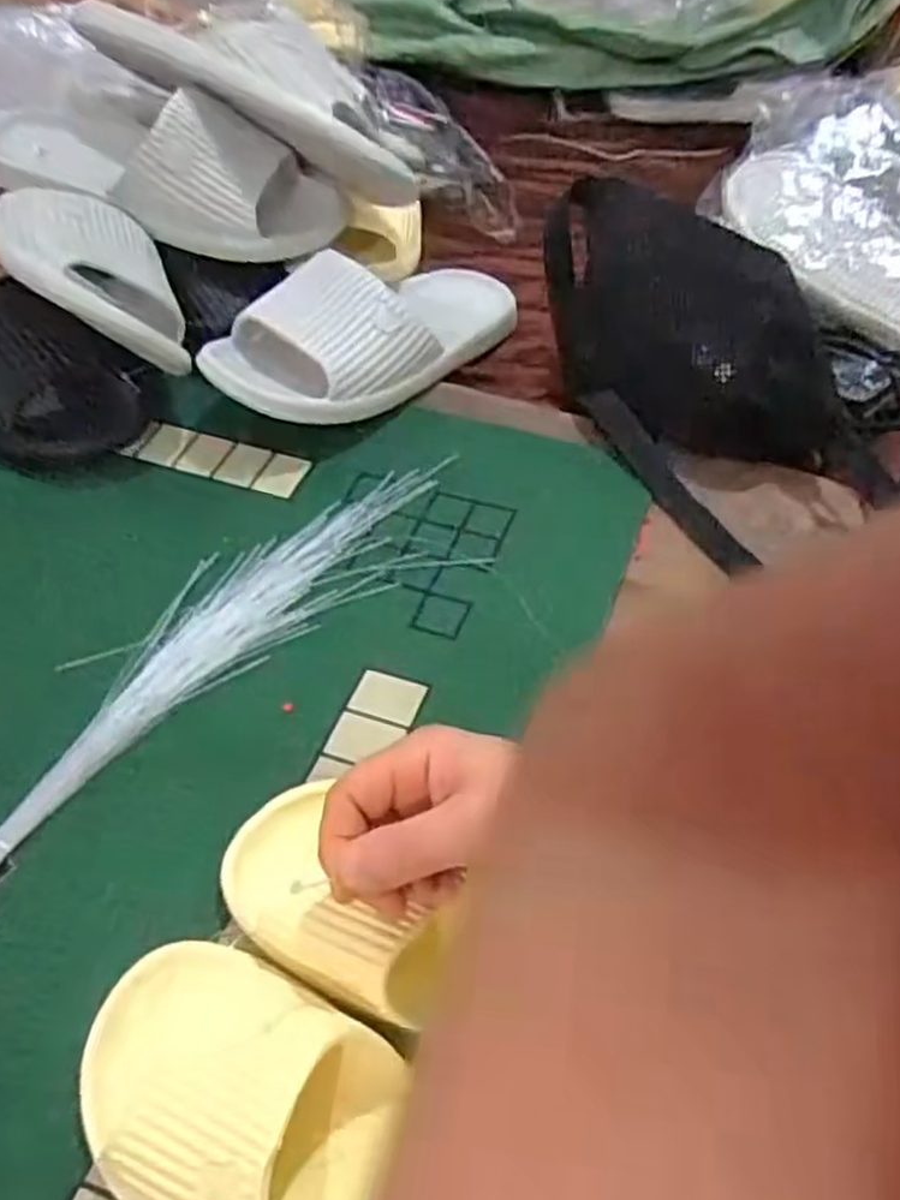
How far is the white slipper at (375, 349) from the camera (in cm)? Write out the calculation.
Opposite edges: (256, 413), (481, 272)
True span across the line of sight ≈ 20.2 cm
Apparent span = √((481 − 256)² + (413 − 272)²) = 266 px
Focal length ≈ 850 px
Depth = focal length × true span / apparent span = 850 × 20.2 / 266 = 64.5 cm
